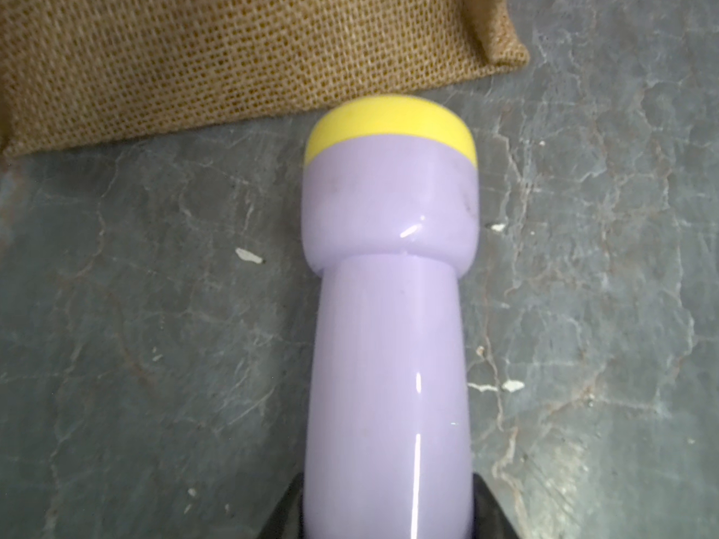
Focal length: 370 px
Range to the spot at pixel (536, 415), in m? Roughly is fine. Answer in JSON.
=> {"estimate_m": 0.10}
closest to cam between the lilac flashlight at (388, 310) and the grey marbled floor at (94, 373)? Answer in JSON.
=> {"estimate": "lilac flashlight"}
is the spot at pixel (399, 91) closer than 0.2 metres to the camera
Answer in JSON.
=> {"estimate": true}
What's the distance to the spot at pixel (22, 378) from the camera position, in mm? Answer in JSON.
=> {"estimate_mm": 107}
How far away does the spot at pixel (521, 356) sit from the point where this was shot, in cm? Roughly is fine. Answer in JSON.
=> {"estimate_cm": 11}
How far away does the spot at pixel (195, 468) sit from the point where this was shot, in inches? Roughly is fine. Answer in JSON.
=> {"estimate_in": 4}
